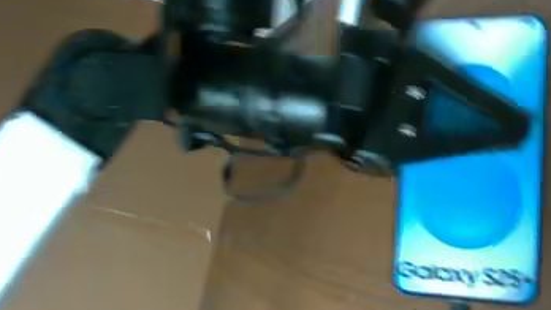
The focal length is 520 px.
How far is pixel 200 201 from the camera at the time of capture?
1.01m

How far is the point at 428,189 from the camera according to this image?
290mm

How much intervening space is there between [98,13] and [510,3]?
76.0 centimetres

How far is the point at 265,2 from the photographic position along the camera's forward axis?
30.5 centimetres

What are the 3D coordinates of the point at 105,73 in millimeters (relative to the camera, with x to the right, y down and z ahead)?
(-92, -44, 282)

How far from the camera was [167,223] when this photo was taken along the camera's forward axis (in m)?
1.00

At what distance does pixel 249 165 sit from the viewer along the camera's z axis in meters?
0.93

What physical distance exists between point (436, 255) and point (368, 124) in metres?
0.08

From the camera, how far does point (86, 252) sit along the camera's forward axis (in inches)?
37.73

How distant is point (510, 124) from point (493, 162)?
0.078 feet

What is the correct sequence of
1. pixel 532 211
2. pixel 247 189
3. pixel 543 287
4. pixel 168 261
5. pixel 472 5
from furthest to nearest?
pixel 168 261, pixel 247 189, pixel 472 5, pixel 543 287, pixel 532 211

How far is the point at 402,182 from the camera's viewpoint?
0.30 metres

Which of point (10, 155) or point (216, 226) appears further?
point (216, 226)

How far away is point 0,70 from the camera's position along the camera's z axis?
2.890ft

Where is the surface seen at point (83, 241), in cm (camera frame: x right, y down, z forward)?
(-35.9, 16.2, 95.8)

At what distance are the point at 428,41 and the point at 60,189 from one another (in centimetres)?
23.0

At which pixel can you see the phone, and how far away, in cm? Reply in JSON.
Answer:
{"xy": [477, 212], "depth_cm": 27.5}

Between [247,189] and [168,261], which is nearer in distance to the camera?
[247,189]
